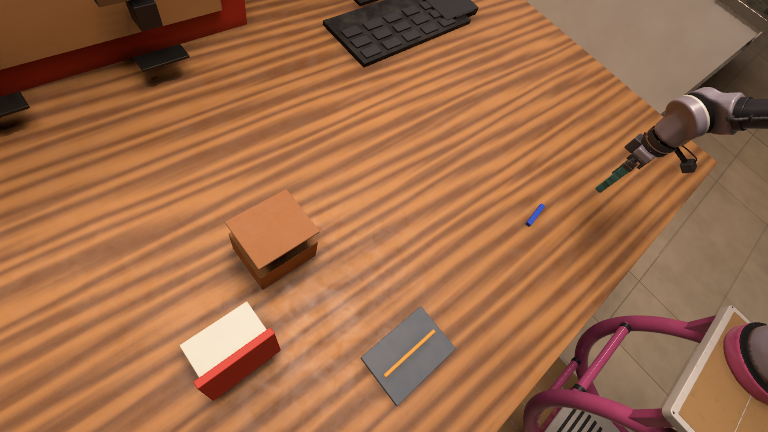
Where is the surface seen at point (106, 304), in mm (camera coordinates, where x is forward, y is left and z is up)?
(752, 543, -173)

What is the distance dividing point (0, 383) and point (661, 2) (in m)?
3.333

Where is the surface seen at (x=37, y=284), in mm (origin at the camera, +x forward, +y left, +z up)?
(742, 669, -132)

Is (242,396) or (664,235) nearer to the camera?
(242,396)

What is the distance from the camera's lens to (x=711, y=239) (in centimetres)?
247.7

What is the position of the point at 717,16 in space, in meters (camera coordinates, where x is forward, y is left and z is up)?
(2.210, -1.918, 1.148)

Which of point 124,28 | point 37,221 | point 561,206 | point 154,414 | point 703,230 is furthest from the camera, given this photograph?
point 703,230

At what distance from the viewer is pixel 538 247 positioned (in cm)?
104.1

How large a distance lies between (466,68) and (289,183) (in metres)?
0.764

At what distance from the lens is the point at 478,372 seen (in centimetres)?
84.9

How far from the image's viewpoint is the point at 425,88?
1.233 metres

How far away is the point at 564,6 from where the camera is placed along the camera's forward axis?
2.796 m

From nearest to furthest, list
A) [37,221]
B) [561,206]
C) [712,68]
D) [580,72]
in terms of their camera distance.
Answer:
[37,221] < [561,206] < [580,72] < [712,68]

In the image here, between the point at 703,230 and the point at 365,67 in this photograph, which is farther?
the point at 703,230

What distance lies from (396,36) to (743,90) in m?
3.862

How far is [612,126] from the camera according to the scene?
1.352 metres

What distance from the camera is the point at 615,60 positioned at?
272.1 cm

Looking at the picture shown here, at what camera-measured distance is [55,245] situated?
781 mm

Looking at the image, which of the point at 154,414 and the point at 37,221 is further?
the point at 37,221

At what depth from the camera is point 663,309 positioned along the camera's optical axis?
214.0 cm

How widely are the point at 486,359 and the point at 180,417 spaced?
625 millimetres

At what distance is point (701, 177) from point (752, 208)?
6.693ft

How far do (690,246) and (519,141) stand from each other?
1.958 meters
